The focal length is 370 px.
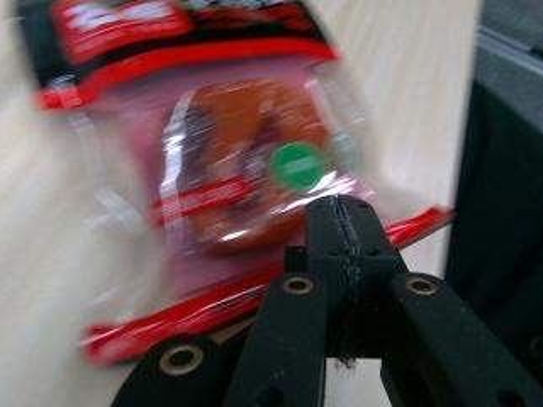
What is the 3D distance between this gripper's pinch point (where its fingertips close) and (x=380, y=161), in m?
0.051

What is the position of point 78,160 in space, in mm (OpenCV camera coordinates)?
(-66, -15, 133)

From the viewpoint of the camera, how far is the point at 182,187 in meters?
0.122

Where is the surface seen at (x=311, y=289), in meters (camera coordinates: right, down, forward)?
(0.008, 0.016, 0.068)

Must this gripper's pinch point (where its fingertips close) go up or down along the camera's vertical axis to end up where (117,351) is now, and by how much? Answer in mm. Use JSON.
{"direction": "down", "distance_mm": 35}

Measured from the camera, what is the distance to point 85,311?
116 mm

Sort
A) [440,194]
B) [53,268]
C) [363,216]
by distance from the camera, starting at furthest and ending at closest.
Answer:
[440,194] > [53,268] > [363,216]

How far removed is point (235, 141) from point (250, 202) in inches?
0.99

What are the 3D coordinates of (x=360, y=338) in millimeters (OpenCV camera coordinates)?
(19, 29, 77)

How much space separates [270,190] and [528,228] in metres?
0.195

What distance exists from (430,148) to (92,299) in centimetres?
13.9

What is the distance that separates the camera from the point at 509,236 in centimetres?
21.4

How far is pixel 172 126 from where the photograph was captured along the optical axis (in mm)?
126

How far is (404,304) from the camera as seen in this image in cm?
6.3

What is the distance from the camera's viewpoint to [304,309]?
63 mm

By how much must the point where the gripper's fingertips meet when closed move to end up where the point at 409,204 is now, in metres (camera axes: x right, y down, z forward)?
(0.036, -0.007, 0.030)

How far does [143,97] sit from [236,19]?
0.048 m

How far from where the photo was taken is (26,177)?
0.129 meters

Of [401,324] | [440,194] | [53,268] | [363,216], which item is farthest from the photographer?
[440,194]

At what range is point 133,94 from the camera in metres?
0.129

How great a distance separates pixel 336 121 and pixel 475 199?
12.6 centimetres

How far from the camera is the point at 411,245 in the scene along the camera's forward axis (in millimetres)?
126

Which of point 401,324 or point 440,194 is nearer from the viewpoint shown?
point 401,324

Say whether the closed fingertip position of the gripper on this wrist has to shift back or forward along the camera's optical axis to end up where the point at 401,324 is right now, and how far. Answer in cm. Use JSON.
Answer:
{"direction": "back", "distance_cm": 4.8}

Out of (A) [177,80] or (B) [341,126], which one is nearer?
(A) [177,80]

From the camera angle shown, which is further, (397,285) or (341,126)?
(341,126)

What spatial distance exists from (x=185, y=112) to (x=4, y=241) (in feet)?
0.225
